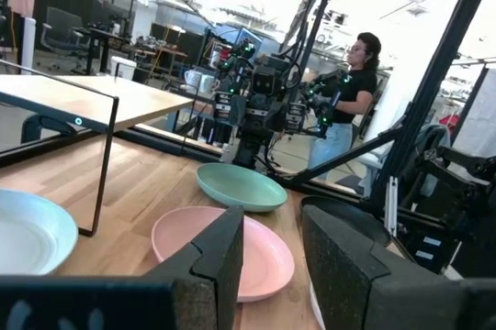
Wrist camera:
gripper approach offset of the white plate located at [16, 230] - 20.2 centimeters
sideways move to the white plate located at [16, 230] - Left by 28.6 centimeters
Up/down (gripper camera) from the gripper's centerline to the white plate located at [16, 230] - Down
